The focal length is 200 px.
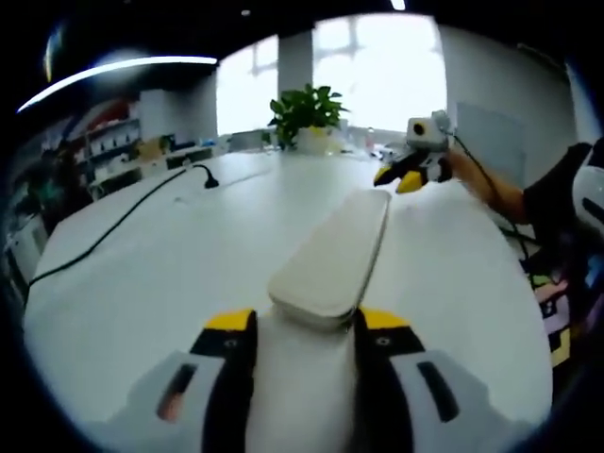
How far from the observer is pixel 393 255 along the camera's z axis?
7.34 inches

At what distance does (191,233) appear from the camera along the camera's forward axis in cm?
22.8

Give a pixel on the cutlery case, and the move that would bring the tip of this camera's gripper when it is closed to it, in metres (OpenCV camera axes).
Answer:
[332, 260], offset (0.021, -0.024, 0.017)

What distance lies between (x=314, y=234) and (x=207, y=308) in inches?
4.35

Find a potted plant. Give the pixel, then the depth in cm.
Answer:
(307, 111), 84.5 cm

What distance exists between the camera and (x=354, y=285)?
0.118 meters

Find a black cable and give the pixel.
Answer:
(113, 226)

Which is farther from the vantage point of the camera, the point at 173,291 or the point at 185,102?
the point at 185,102

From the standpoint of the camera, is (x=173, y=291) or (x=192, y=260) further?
(x=192, y=260)

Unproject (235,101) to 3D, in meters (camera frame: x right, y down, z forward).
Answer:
(-1.310, -2.220, 2.910)

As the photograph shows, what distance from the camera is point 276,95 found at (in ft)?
8.310

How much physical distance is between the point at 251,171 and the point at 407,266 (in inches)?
19.86

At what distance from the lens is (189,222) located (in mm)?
257

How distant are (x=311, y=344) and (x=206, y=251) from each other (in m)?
0.149

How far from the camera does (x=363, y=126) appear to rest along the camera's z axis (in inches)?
86.15

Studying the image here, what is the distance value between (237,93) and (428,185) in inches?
143.14

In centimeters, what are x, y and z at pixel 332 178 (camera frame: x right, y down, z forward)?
(5.9, -10.7, 45.9)

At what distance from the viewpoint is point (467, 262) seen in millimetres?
163

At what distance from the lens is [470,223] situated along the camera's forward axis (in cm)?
24.8

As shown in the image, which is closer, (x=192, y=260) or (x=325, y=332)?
(x=325, y=332)

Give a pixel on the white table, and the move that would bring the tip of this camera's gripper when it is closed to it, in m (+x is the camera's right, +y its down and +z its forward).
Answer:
(151, 255), offset (-0.184, -0.013, 0.055)
